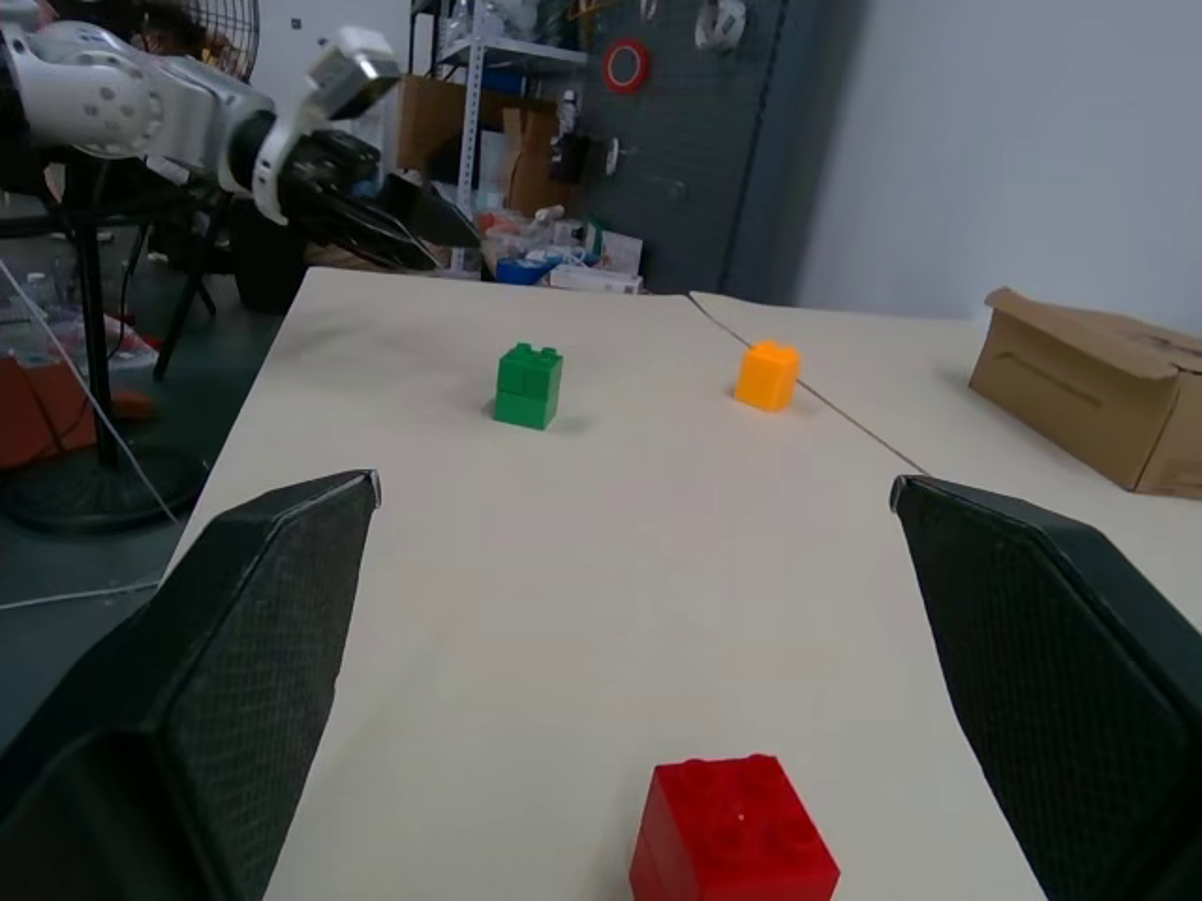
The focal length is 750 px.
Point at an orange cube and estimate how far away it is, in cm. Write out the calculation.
Pixel: (770, 374)
Edges: (760, 408), (777, 345)
Span in pixels = √((777 − 760)² + (408 − 345)²) = 65 px
Physical span ≈ 4.5 cm
Depth = focal length × physical span / span in pixels = 750 × 4.5 / 65 = 51.9 cm
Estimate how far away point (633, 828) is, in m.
0.19
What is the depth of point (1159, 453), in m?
0.46
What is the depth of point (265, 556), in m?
0.07
